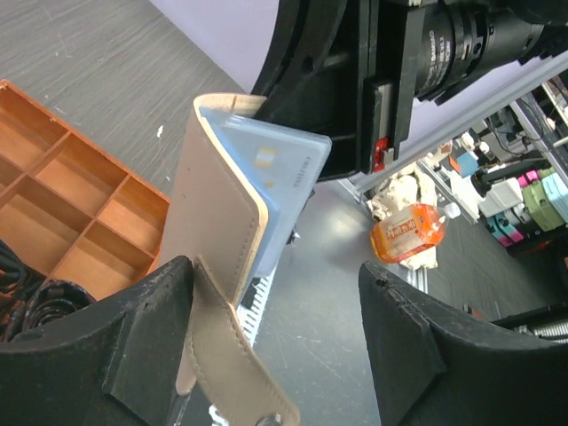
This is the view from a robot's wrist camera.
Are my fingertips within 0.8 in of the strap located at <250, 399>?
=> no
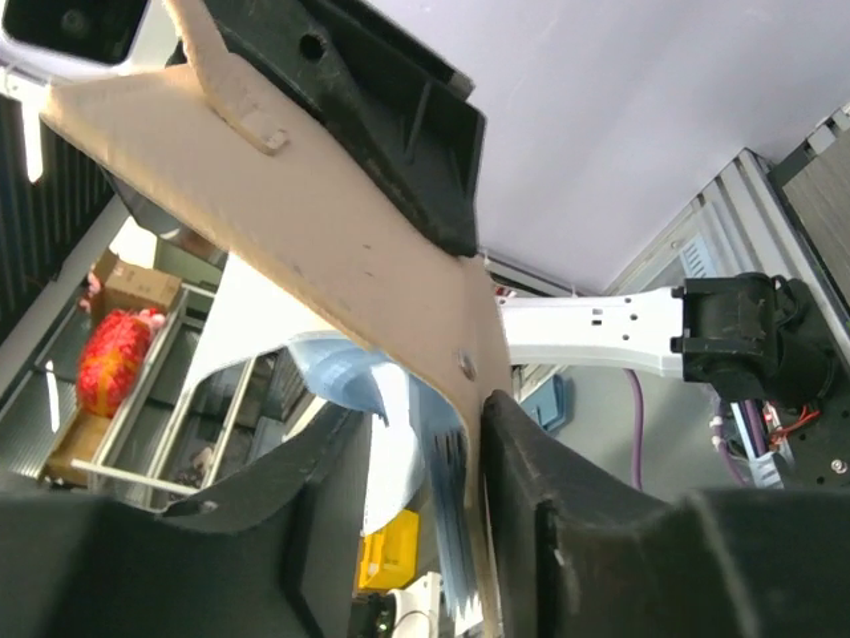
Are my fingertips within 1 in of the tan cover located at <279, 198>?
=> no
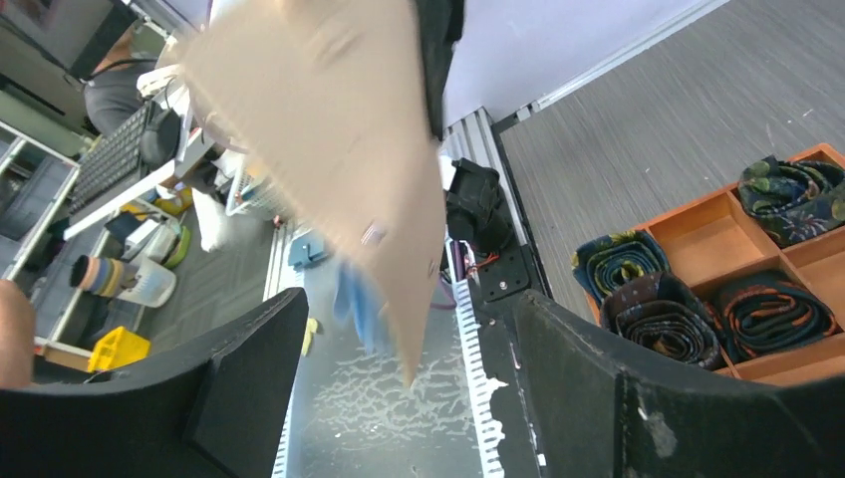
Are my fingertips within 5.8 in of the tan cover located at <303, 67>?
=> yes
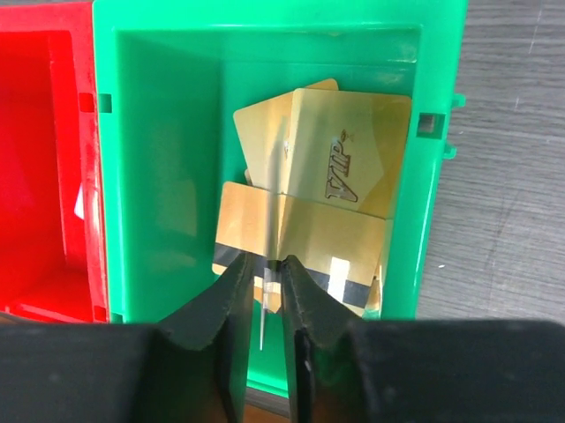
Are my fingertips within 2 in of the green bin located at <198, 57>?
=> no
